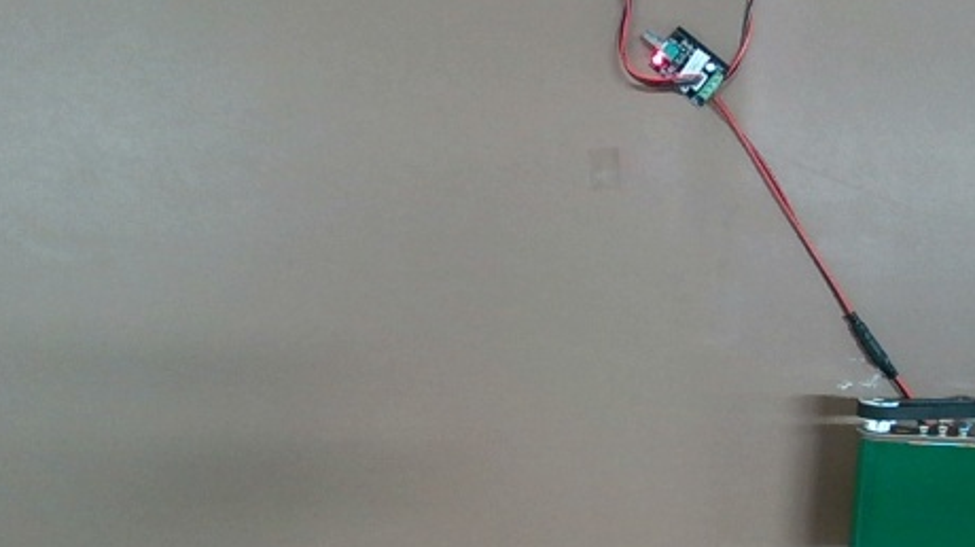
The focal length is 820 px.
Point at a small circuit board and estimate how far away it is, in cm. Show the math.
Position in the image: (681, 56)
Endpoints: (650, 32), (717, 90)
Size in pixels = sqrt((717 - 650)**2 + (90 - 32)**2) = 89 px
Physical size ~ 6.4 cm
Distance from the camera = focal length * physical size / size in pixels = 820 * 6.4 / 89 = 59.0 cm
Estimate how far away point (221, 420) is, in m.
0.598
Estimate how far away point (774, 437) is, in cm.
62.6
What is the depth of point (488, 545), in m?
0.621
